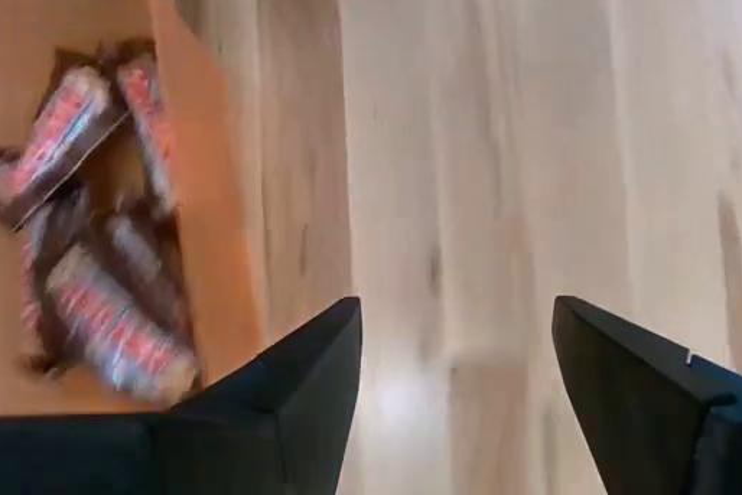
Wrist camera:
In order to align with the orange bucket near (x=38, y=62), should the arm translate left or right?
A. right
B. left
B
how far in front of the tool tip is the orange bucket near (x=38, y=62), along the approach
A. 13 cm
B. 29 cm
A
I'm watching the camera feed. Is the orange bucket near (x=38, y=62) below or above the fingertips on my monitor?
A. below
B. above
B
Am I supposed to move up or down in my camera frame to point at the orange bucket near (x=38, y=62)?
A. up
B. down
A
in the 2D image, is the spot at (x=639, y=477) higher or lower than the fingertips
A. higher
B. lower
B
